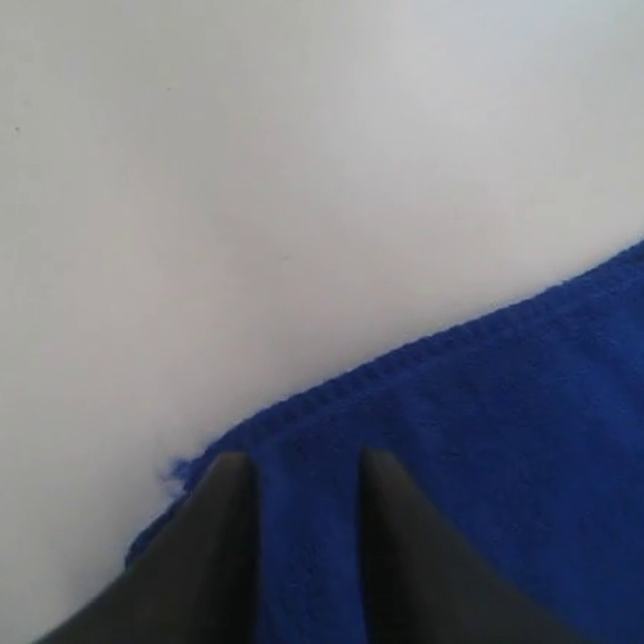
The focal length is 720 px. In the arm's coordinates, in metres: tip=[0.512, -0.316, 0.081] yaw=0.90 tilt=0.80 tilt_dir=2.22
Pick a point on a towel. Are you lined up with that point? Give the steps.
Towel: at (564, 434)
Spot straight below the gripper: (256, 533)
Error right in the picture: about 0.075 m
Error up in the picture: about 0.025 m
Picture right, in the arm's axes = (cos(yaw), sin(yaw)) = (cos(0.90), sin(0.90)) = (0.622, 0.783)
Picture up, in the arm's axes = (-sin(yaw), cos(yaw)) = (-0.783, 0.622)
Move = error right * picture right + error up * picture up = 0.075 * (0.622, 0.783) + 0.025 * (-0.783, 0.622) = (0.027, 0.074) m
Goal = tip + move = (0.512, -0.316) + (0.027, 0.074) = (0.539, -0.242) m
Length of the move = sqrt(0.027^2 + 0.074^2) = 0.079 m
Lined up (within 0.02 m)? 0.079 >= 0.02, so no
